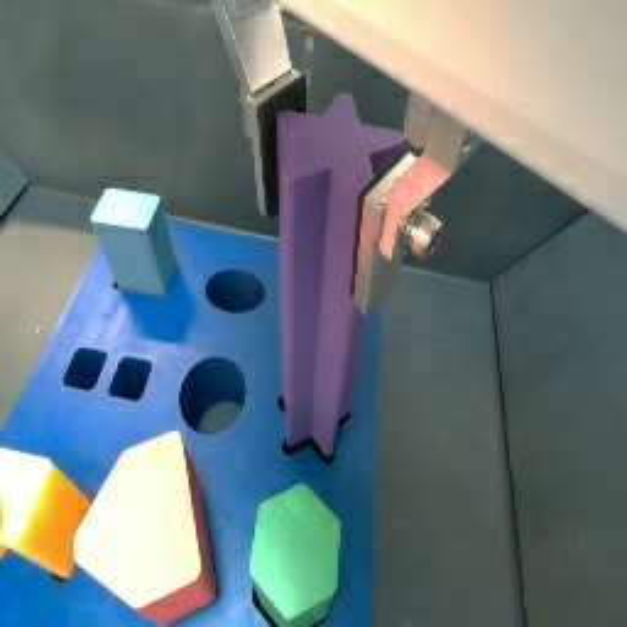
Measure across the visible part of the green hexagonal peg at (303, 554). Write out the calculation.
Real span ≈ 3.7 cm
Opposite edges: (251, 554), (339, 554)
Span in pixels = 339 − 251 = 88 px
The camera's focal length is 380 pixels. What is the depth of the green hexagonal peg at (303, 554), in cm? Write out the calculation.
Distance from the camera = focal length × real span ÷ span in pixels = 380 × 3.7 ÷ 88 = 16.0 cm
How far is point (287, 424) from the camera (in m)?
0.212
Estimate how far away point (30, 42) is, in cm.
33.9
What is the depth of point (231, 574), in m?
0.200
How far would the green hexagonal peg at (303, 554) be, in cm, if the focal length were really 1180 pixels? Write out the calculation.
Distance from the camera = focal length × real span ÷ span in pixels = 1180 × 3.7 ÷ 88 = 49.6 cm
